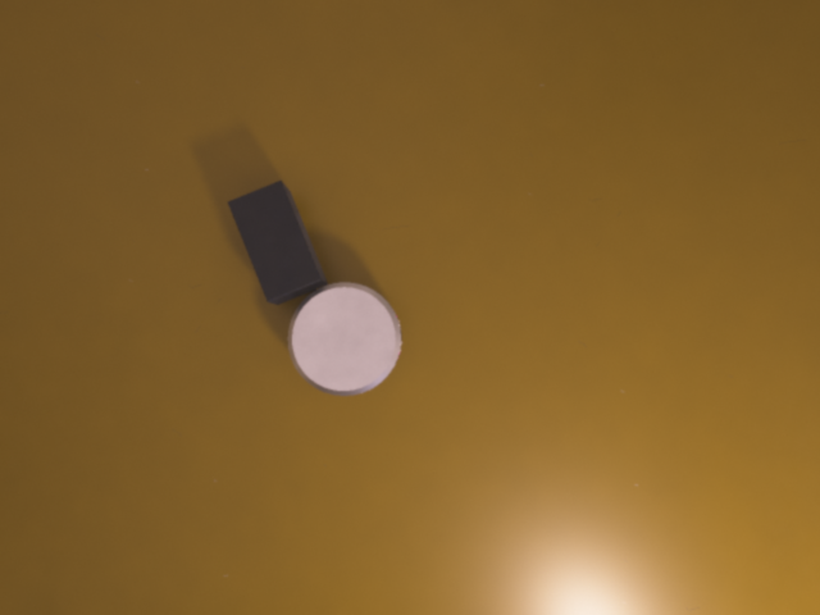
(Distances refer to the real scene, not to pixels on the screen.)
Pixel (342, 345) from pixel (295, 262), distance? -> 7.2 cm.
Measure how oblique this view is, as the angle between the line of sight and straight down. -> 3 degrees.
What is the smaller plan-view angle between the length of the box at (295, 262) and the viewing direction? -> 19 degrees.
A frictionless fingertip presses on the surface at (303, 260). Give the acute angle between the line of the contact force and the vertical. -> 0 degrees.
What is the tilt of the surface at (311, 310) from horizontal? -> 1 degree.
